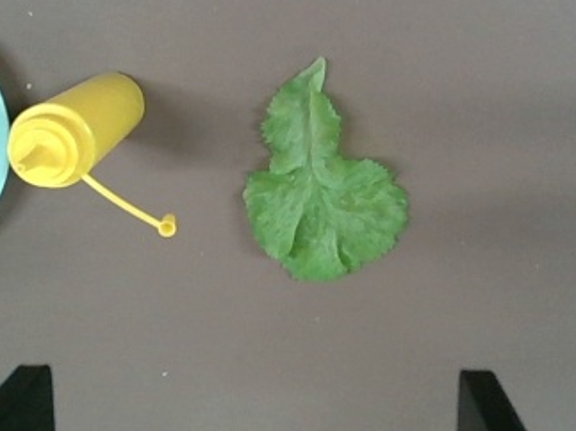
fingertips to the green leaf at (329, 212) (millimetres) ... 359
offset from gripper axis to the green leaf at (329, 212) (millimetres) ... right by 30, down by 40
